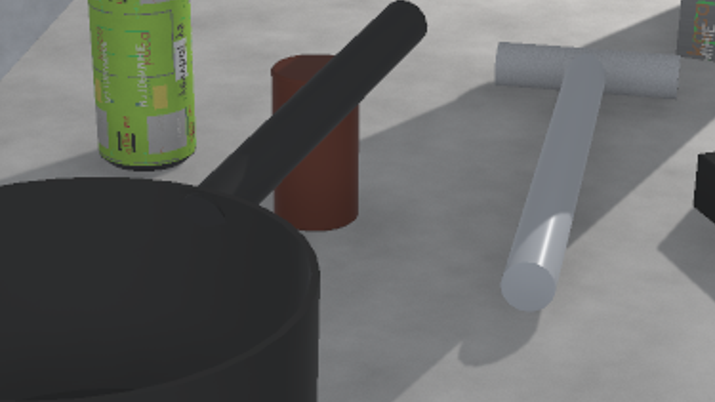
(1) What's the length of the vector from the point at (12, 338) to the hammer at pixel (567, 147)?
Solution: 12.9 in
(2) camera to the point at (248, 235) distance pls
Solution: 23.7 in
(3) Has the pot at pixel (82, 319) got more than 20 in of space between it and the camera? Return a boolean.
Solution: true
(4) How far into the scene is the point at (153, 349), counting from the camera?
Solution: 25.4 in
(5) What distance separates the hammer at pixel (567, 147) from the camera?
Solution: 33.0 in
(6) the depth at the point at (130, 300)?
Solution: 25.1 in
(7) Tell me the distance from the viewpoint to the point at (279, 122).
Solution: 25.5 in
